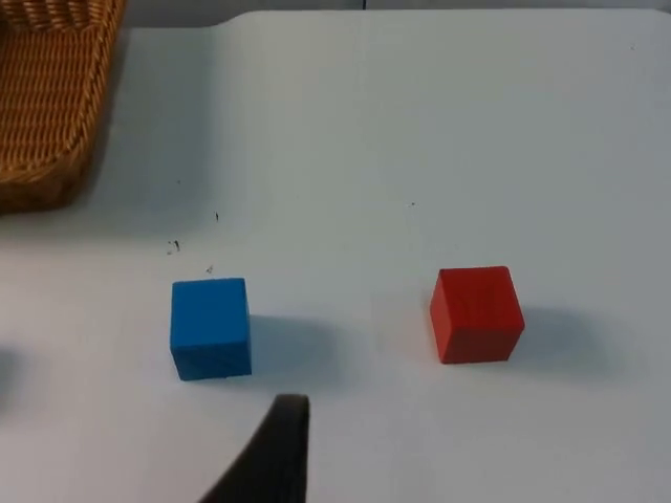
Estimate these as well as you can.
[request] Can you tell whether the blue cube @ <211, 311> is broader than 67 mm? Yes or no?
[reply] no
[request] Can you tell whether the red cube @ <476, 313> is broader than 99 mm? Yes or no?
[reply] no
